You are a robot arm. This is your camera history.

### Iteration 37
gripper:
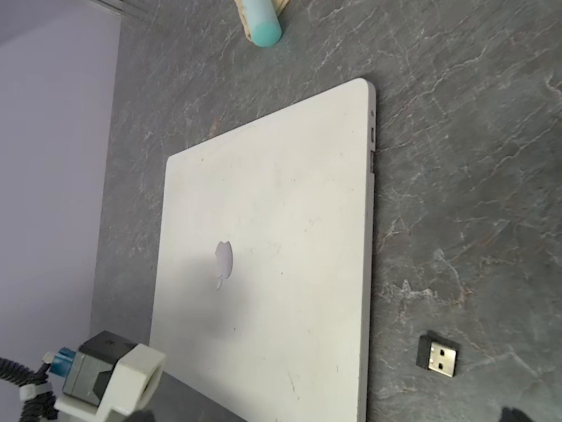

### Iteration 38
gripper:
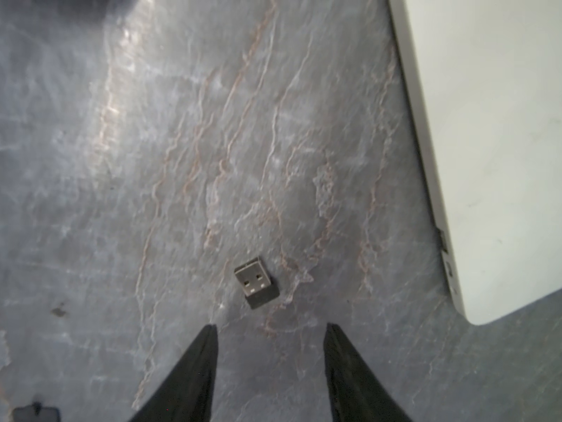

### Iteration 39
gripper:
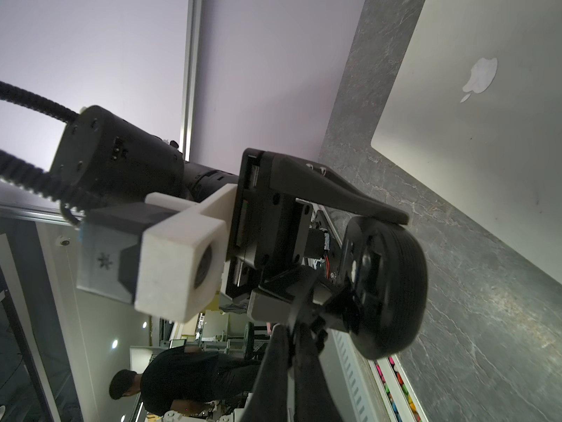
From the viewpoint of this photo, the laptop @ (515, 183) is 0.17 metres away.
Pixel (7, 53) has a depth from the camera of 0.55 metres.
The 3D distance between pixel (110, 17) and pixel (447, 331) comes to 0.81 metres.
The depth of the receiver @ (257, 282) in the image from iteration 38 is 0.11 metres.
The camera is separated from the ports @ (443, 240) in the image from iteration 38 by 0.11 metres.
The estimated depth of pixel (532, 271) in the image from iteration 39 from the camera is 0.16 metres.
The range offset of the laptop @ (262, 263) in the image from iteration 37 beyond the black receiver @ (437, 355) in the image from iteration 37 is 0.11 metres.
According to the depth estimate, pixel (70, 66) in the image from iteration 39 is 0.57 metres from the camera.
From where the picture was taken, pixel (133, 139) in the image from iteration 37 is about 0.61 metres away.
